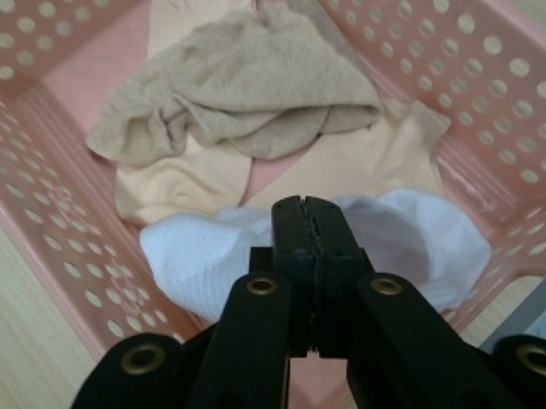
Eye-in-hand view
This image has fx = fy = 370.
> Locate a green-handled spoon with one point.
Not in the image.
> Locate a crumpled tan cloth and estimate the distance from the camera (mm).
(243, 84), 212 mm
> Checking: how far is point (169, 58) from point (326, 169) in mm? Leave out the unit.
119
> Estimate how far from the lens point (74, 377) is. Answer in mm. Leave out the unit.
207
